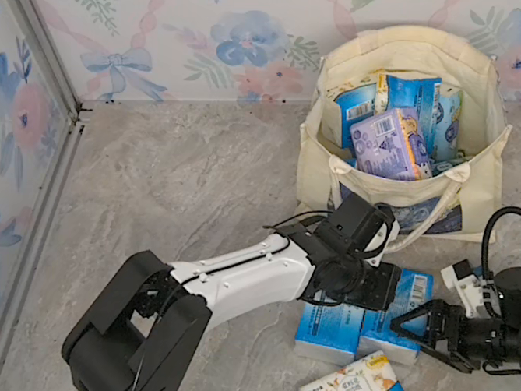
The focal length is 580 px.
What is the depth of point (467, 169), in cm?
78.0
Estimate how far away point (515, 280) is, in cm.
74.9
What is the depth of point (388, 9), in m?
1.100
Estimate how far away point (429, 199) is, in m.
0.846
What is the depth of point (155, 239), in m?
1.036
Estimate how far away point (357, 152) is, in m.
0.905
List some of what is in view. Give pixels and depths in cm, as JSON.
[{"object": "floral blue tissue pack upright", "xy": [447, 101], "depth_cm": 96.3}, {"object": "blue tissue pack near bag", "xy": [357, 104], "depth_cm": 95.5}, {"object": "blue tissue pack barcode", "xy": [403, 94], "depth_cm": 90.4}]
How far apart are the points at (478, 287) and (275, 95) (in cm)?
61.7
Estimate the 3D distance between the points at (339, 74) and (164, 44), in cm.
40.9
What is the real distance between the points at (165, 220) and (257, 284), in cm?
53.8
